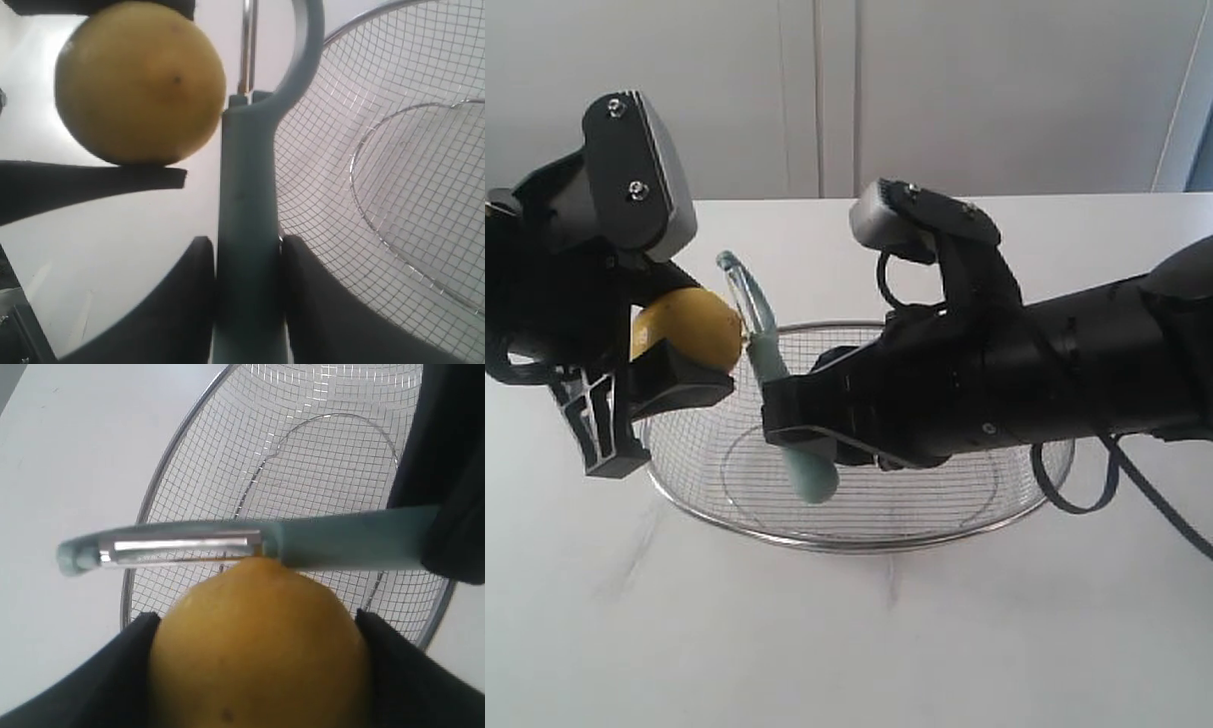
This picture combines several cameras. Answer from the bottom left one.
Given the spot at pixel 85,506 and the lemon located at 257,659, the farther one from the lens is the spot at pixel 85,506.
Of the spot at pixel 263,467 and the spot at pixel 255,565, the more distant from the viewpoint is the spot at pixel 263,467.
The lemon located at 257,659 and the spot at pixel 128,600 are 22.1 cm apart.
